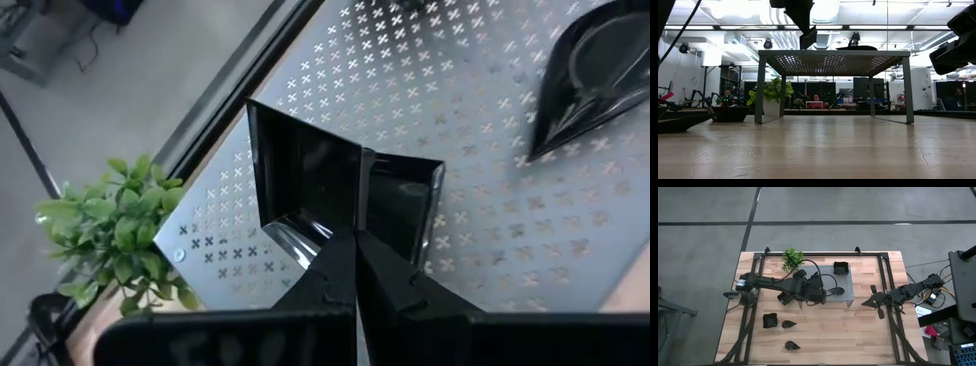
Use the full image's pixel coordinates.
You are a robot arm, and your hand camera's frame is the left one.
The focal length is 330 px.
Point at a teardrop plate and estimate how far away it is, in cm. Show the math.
Location: (594, 71)
Endpoints: (563, 32), (609, 119)
Span in the image = √((609 − 563)² + (119 − 32)²) = 98 px
Actual span ≈ 4.8 cm
Distance = focal length × actual span / span in the image = 330 × 4.8 / 98 = 16.2 cm
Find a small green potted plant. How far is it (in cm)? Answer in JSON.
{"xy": [117, 229], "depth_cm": 27.5}
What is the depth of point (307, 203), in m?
0.15
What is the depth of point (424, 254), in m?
0.17
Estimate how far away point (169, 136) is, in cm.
162.5
